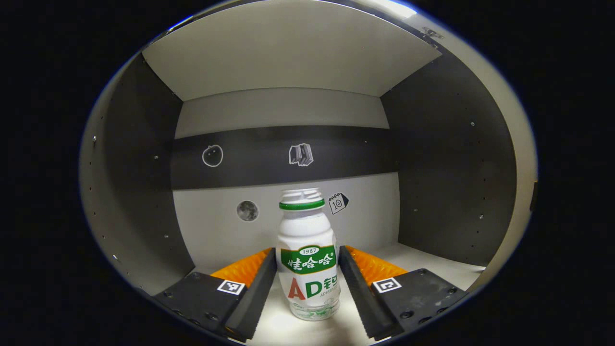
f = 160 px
[request] Give the depth of point <178, 201> relative to the camera. (in centimetres) Round it.
[reply] 21 cm
[request] Next: the small bottle seen at <307, 254> or the back wall seen at <365, 216>, which is closer to the camera?
[reply] The small bottle
[request] Give the depth of point <369, 139> relative to the camera. (in centimetres) Round it.
[reply] 29 cm
[request] If you measured from the camera, how much farther would point <359, 194> be than point <313, 198> in centimetres? Round it.
[reply] 17 cm
[request] From where this photo was taken, how far away is point <358, 208> in centimetres? Round it.
[reply] 28 cm
[request] Which one's nearer, point <367, 279> or point <271, 214>?
[reply] Point <367, 279>
